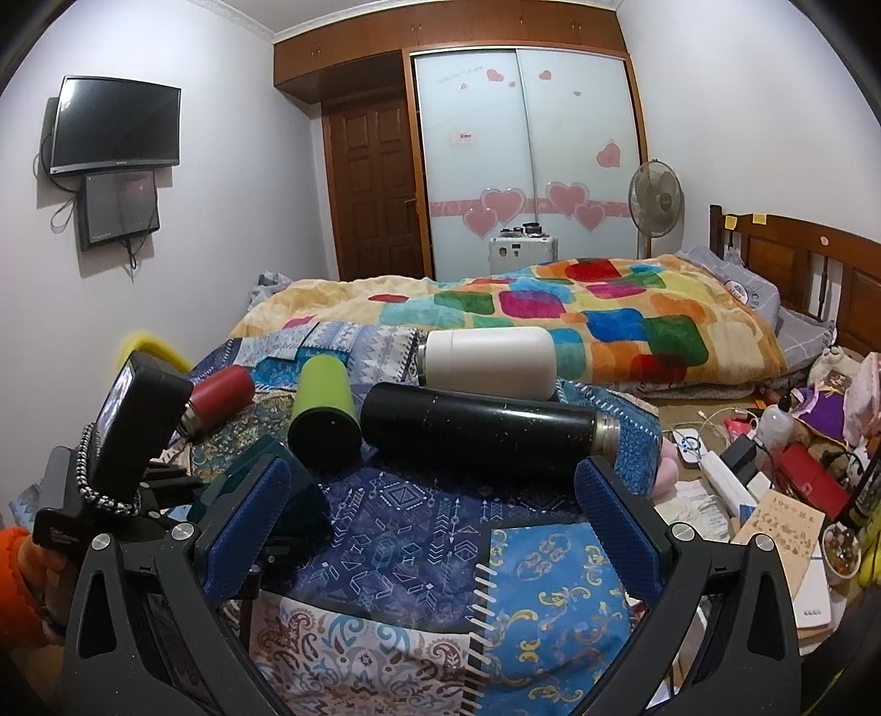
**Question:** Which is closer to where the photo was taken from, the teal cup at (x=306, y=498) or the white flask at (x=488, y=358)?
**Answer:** That's the teal cup.

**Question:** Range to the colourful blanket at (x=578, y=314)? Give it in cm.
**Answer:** It's roughly 76.2 cm from the lens.

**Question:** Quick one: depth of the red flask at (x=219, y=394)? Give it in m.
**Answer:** Its depth is about 0.374 m.

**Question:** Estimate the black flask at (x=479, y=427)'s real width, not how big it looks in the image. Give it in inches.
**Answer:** It measures about 2.1 in.

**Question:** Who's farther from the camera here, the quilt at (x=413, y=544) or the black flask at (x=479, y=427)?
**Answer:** The black flask is farther.

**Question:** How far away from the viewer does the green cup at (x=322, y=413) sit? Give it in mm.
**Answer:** 269 mm, roughly.

